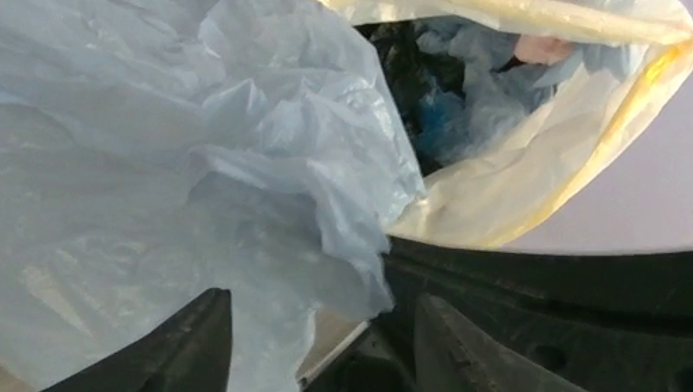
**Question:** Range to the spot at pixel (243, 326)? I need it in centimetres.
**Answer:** approx. 21.5 cm

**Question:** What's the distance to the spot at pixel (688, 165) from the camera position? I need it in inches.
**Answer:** approx. 27.0 in

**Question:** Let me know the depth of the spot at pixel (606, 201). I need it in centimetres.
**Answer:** approx. 74.3 cm

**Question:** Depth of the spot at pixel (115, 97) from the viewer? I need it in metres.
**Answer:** approx. 0.208 m

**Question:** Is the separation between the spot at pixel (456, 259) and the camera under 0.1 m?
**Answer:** nope

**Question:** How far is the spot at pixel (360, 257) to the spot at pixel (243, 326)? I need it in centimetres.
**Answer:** approx. 5.7 cm

